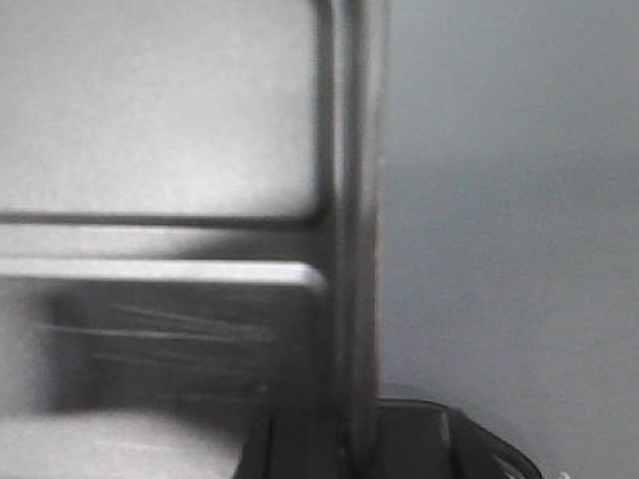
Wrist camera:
closer one? the surface at (565, 215) / the surface at (299, 435)
A. the surface at (299, 435)
B. the surface at (565, 215)
=> A
Farther one, the surface at (237, 385) or the surface at (547, 255)?
A. the surface at (237, 385)
B. the surface at (547, 255)
=> B
Please report the distance between the lens and the surface at (219, 474).
A. 0.071 m
B. 0.134 m
=> B
At what distance from the camera does the surface at (232, 33) appear?
A. 0.064 m
B. 0.118 m
=> B
Need depth of the surface at (138, 406) from the camera.
A. 0.268 m
B. 0.573 m
C. 0.125 m
D. 1.227 m
=> C
